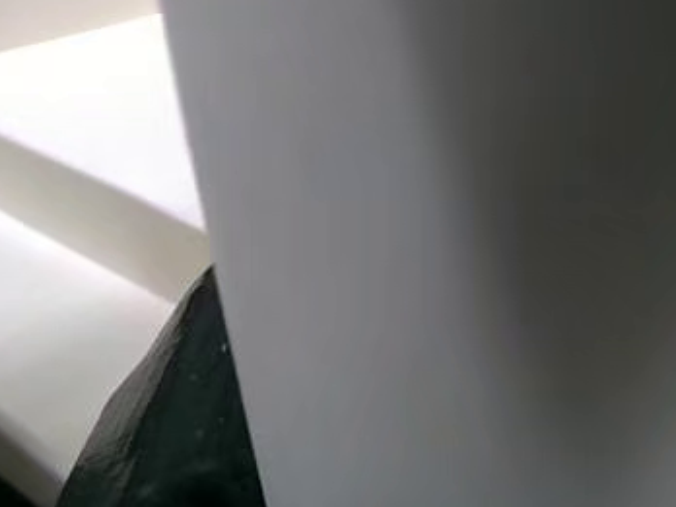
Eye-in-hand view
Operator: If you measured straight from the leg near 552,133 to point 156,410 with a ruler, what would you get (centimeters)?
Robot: About 3.8 centimeters
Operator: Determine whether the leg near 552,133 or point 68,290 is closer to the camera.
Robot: The leg near 552,133
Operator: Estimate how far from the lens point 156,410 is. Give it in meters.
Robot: About 0.067 meters
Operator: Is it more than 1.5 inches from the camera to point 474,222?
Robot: Yes
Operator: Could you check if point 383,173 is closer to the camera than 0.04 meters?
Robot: No
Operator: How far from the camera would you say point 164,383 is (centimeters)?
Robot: About 6.8 centimeters
